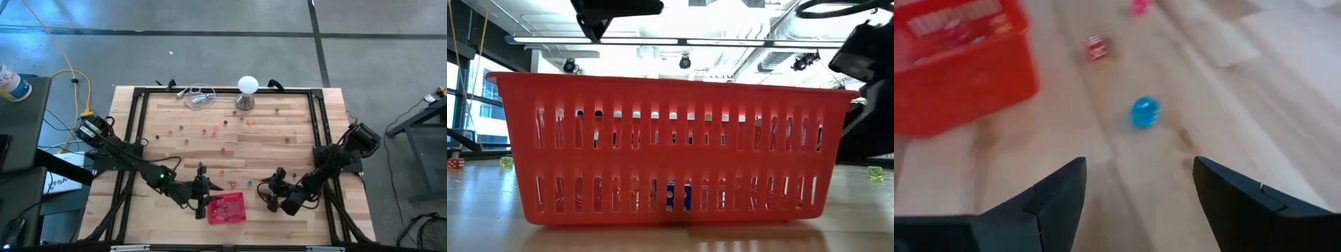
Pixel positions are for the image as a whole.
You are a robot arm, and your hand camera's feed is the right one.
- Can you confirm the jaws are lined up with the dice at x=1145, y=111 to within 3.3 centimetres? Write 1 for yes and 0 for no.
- 1
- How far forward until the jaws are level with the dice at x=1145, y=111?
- about 3.9 centimetres
